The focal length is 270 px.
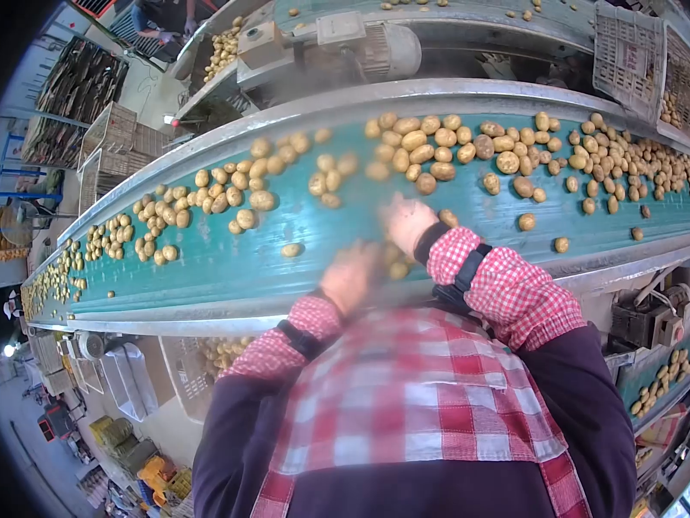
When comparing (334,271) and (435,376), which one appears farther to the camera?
(334,271)

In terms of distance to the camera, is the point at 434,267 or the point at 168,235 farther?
the point at 168,235

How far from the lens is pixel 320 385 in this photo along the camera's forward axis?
0.237 m

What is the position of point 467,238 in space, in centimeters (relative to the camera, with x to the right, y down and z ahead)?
(17.1, -3.0, 34.5)

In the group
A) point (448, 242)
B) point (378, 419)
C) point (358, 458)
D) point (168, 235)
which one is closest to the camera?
point (358, 458)

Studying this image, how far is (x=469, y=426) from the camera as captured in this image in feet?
0.494

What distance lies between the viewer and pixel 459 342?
0.237m

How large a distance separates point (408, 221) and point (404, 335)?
193 mm

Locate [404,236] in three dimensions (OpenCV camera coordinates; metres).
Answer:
(0.089, -0.034, 0.394)

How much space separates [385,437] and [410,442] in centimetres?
1.9

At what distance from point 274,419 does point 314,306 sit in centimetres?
22.1

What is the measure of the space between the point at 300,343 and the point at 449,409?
0.266 metres

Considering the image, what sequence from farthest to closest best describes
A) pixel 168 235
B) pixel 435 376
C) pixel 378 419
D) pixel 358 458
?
pixel 168 235 → pixel 435 376 → pixel 378 419 → pixel 358 458

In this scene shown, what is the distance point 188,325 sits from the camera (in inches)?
22.73

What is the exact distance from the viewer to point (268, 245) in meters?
0.589

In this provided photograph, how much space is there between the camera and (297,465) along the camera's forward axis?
160 mm

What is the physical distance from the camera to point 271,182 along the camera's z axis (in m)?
0.568

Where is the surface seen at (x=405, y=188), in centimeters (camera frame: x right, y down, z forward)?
(11.6, -14.0, 50.4)

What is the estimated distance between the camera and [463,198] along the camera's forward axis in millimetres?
508

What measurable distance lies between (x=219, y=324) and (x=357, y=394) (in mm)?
467

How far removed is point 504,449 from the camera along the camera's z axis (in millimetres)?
125

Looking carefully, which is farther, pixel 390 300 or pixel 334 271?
pixel 390 300

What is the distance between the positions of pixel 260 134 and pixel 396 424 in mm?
591
